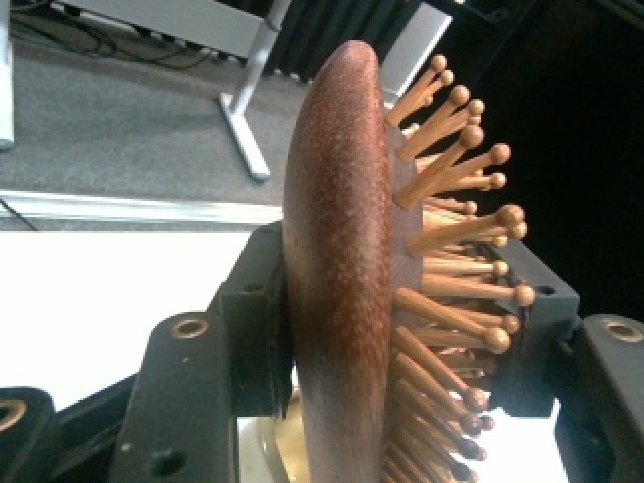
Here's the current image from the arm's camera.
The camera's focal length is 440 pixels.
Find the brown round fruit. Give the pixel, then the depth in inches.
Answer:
I can't tell, because I don't see any brown round fruit.
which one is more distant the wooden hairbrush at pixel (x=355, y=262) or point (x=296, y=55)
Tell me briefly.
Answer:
The farther one is point (x=296, y=55).
